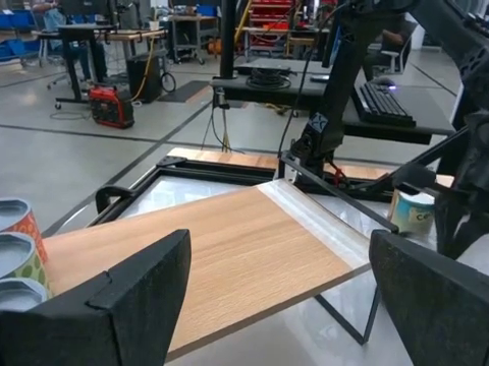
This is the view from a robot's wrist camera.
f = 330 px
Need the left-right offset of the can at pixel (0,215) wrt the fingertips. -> Left: 24.3 cm.
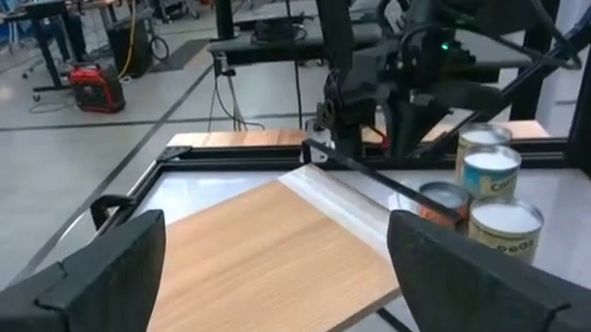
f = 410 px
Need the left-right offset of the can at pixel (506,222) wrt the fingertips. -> Right: 26.4 cm.
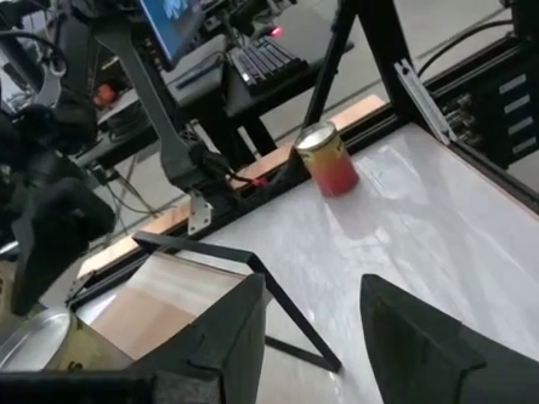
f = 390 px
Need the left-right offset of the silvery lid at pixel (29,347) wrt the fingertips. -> Left: 16.0 cm.
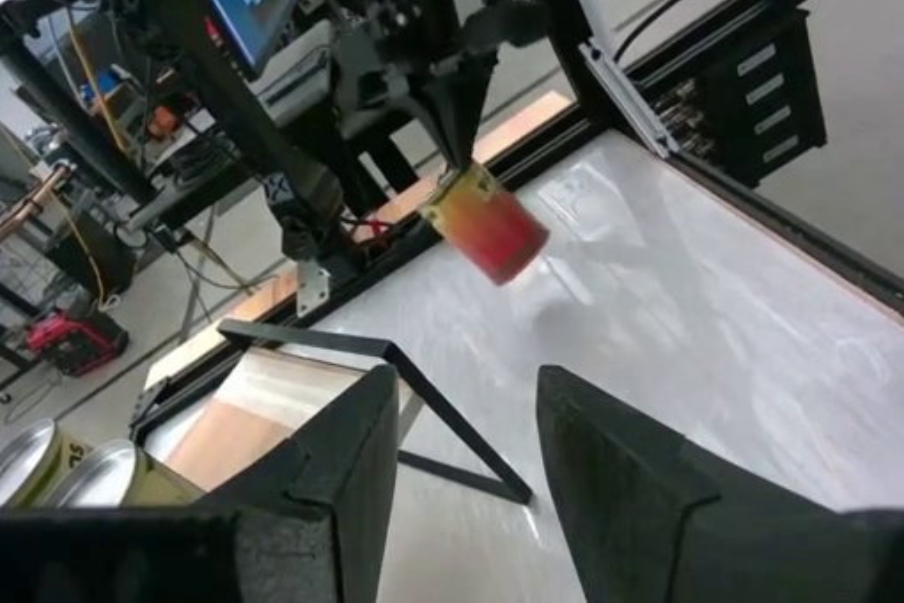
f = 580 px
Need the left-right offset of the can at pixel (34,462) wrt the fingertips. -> Left: 21.0 cm.
